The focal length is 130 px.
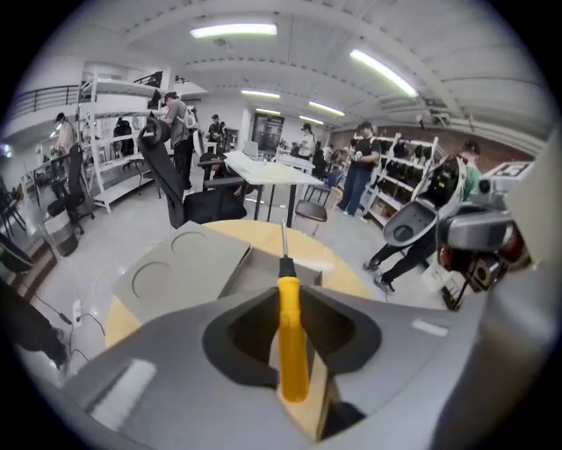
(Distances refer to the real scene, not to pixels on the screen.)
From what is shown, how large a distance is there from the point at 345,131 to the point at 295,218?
191.85 inches

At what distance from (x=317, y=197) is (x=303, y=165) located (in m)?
1.34

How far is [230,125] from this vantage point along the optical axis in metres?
4.53

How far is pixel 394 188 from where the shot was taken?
7.177ft

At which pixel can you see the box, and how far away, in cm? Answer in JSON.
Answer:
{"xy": [263, 272], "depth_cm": 29.9}

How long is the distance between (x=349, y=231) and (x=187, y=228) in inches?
91.51

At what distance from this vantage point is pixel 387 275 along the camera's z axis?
124.2 cm

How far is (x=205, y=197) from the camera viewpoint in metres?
1.07

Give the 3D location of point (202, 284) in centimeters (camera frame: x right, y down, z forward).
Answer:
(-13.7, 10.3, 19.6)

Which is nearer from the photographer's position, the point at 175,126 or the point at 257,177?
the point at 257,177

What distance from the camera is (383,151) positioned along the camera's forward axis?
247.0 cm

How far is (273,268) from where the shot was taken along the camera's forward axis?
1.007ft

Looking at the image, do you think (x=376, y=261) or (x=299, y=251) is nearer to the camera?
(x=299, y=251)

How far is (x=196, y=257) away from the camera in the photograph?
235 millimetres

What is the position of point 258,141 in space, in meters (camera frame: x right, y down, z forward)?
(-1.019, -3.517, 5.026)

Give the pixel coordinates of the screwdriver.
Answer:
(291, 338)

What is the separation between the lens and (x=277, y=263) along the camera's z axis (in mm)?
308

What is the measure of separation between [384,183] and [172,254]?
3464 mm
